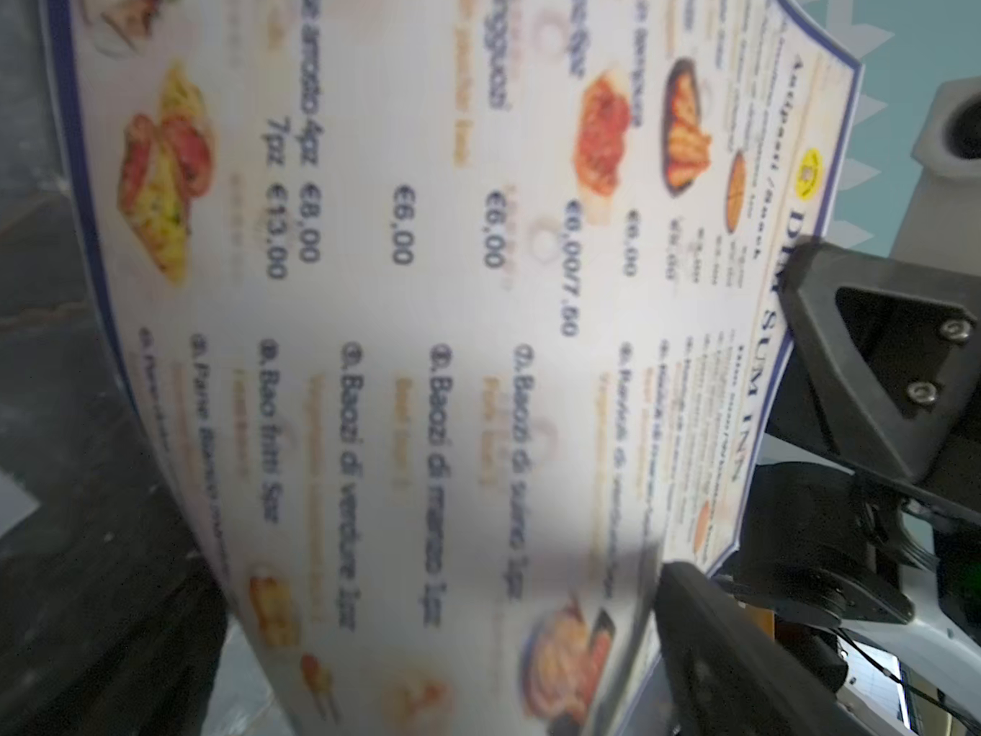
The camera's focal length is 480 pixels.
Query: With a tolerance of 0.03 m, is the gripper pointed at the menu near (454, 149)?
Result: no
